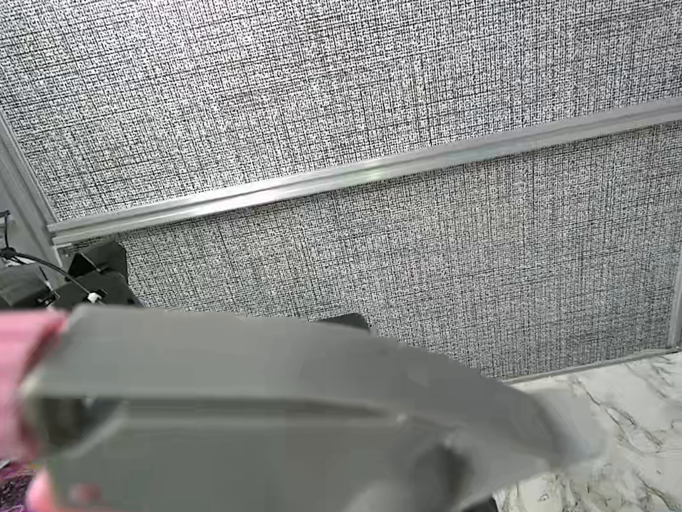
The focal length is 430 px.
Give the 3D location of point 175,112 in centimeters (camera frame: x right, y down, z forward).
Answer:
(-22.9, -18.6, 65.0)

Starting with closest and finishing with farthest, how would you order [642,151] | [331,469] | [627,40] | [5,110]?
[331,469] < [627,40] < [642,151] < [5,110]

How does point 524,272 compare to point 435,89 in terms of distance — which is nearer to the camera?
point 435,89

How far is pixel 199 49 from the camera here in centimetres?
61.8

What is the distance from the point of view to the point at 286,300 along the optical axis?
74.9cm

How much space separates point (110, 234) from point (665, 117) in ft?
2.812

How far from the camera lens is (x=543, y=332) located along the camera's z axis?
74.1 centimetres

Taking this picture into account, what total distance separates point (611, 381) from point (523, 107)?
0.448 meters

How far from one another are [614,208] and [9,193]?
0.924m

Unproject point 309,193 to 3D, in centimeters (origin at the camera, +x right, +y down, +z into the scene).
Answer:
(-4.3, -8.7, 66.2)

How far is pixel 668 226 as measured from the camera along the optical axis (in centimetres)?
65.5

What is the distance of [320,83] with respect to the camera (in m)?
0.621

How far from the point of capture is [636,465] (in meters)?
0.526

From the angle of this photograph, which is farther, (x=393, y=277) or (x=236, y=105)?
(x=393, y=277)

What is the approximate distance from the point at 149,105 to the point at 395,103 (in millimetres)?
347

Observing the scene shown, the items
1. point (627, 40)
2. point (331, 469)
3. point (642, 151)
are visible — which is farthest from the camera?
point (642, 151)

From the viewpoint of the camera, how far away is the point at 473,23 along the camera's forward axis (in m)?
0.579

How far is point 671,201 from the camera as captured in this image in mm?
641

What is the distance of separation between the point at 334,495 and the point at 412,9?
62.6 centimetres

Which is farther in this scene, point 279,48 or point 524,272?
point 524,272

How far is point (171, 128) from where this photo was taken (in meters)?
0.659

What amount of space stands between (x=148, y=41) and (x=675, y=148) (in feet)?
2.559

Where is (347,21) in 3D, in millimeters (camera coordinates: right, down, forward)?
(14, -290, 591)
